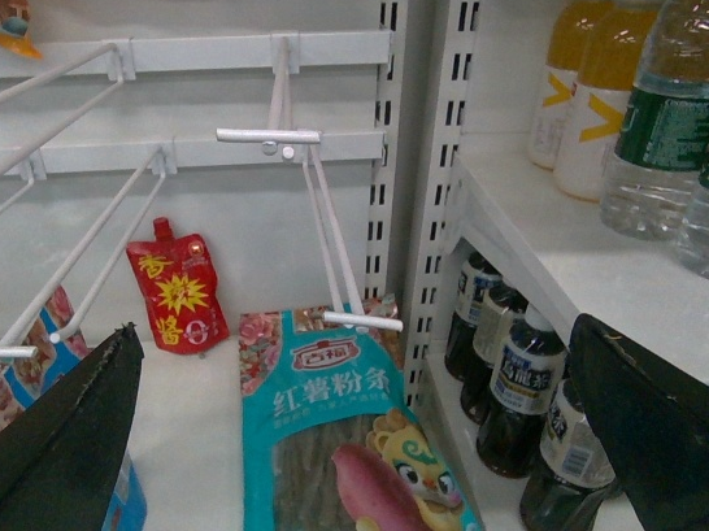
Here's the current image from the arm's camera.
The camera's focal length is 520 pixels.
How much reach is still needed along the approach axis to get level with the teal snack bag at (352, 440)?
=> Close to 0.245 meters.
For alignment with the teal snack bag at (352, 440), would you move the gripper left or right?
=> The teal snack bag at (352, 440)? right.
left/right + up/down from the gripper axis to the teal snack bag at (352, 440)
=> Go 0.037 meters right and 0.341 meters down.
